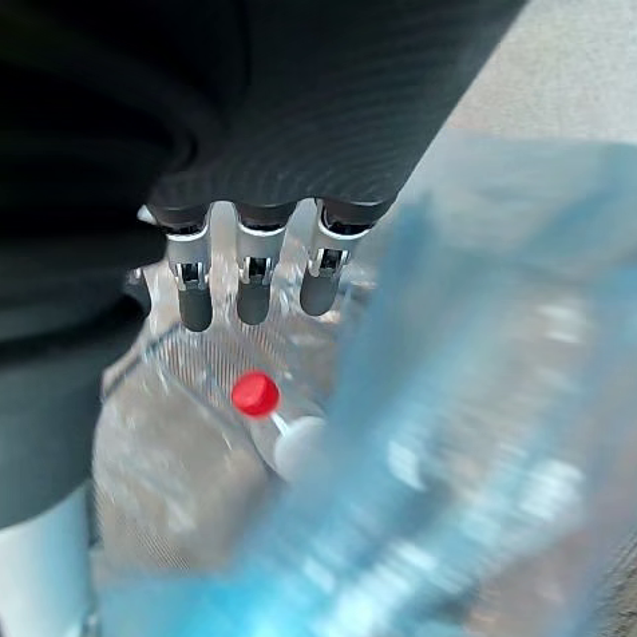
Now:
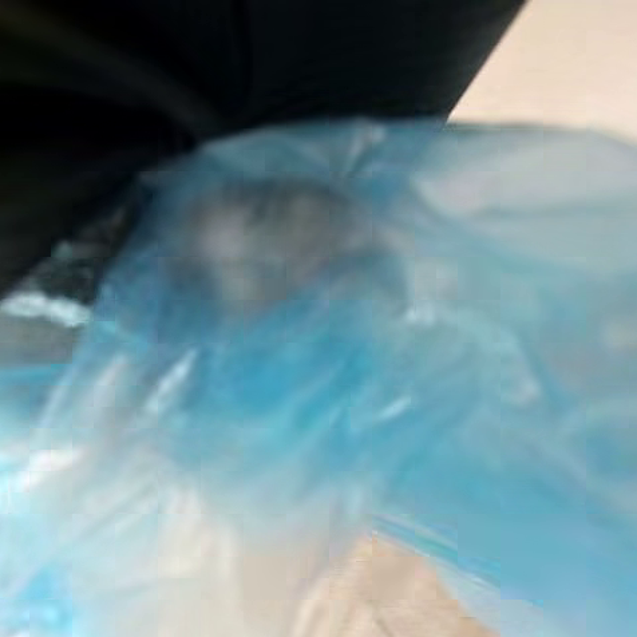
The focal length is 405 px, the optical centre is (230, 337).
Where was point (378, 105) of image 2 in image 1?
moved
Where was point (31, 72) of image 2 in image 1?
moved
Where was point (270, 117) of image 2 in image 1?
moved
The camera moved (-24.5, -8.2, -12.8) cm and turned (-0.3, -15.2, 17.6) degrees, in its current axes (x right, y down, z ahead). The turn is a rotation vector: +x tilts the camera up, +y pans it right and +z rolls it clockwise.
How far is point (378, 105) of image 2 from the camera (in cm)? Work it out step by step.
Same point in image 1: it moved, so can't triangulate
Estimated depth ~ 10.8 cm
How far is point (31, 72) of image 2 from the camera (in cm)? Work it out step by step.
Same point in image 1: it moved, so can't triangulate
Estimated depth ~ 10.9 cm
